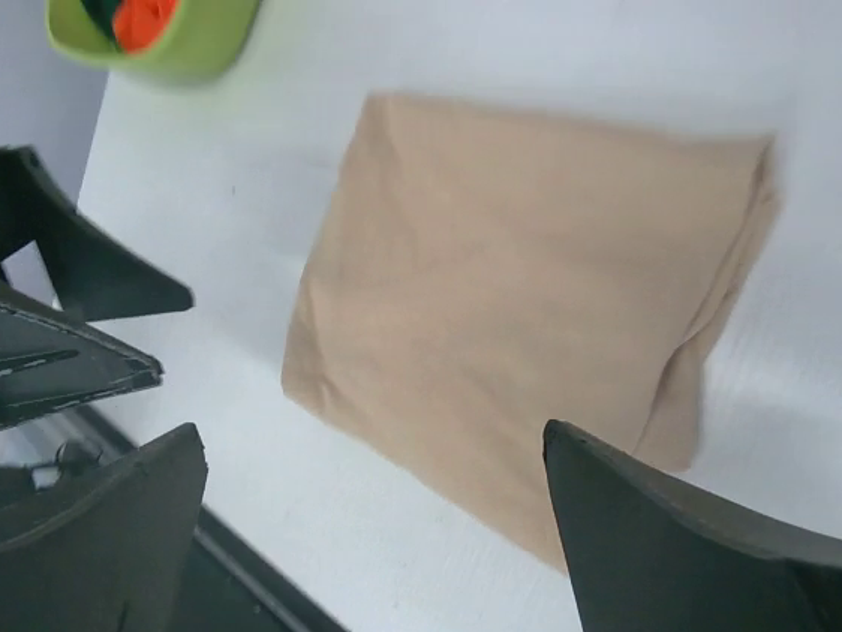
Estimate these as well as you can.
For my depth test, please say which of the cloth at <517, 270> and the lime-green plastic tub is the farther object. the lime-green plastic tub
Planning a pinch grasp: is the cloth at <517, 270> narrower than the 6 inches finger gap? No.
